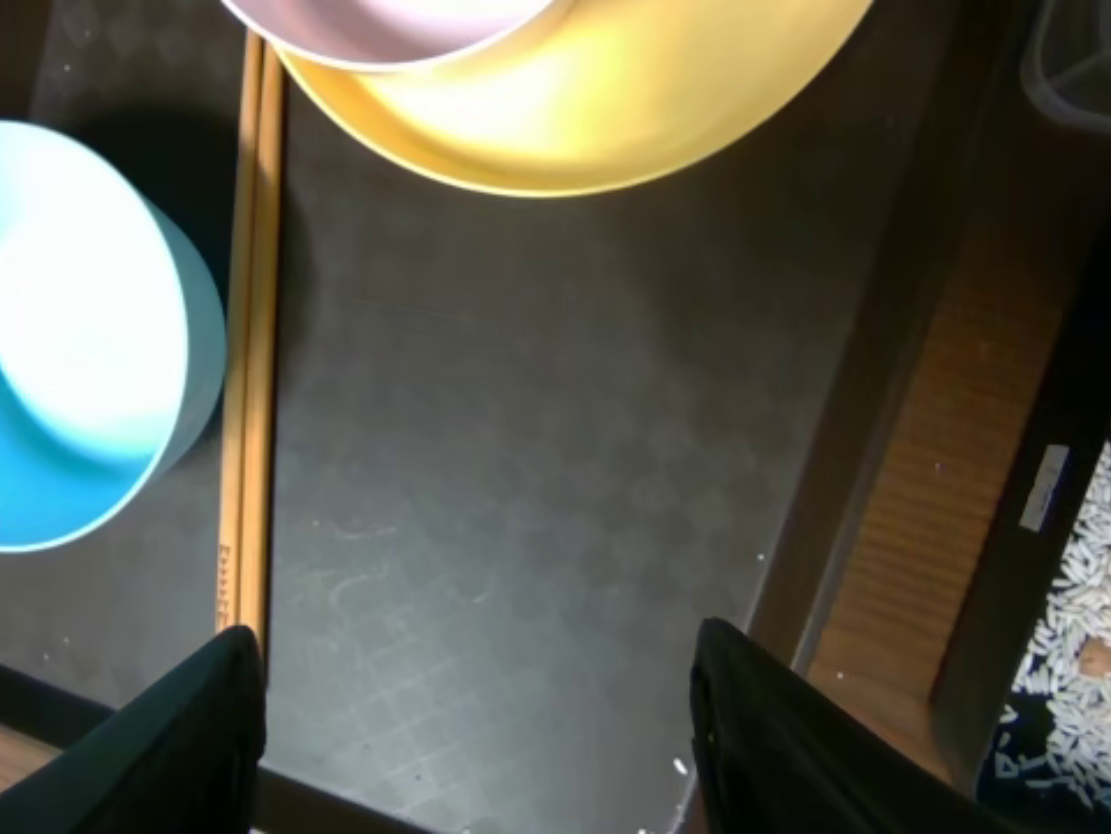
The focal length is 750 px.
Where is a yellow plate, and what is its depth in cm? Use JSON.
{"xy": [575, 114], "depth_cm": 22.0}
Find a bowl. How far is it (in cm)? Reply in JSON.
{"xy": [19, 311], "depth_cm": 25.6}
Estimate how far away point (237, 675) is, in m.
0.085
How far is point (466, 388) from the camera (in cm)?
23.5
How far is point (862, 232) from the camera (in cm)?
21.2
